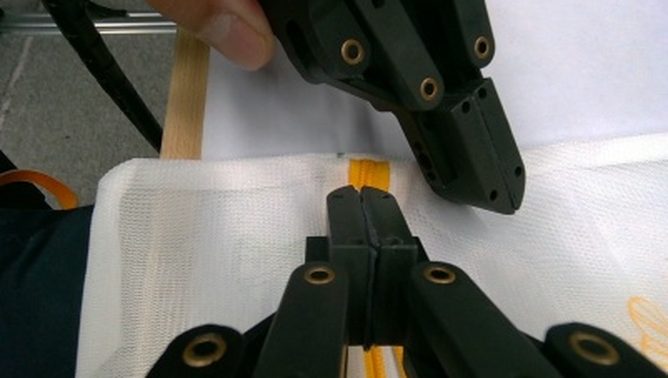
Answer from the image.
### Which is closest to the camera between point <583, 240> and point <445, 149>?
Point <445, 149>.

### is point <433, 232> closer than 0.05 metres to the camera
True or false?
False.

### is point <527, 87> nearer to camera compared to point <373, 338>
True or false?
False.

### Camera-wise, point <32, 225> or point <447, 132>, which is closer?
Point <447, 132>.

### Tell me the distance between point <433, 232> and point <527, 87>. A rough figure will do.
Approx. 0.08 metres.

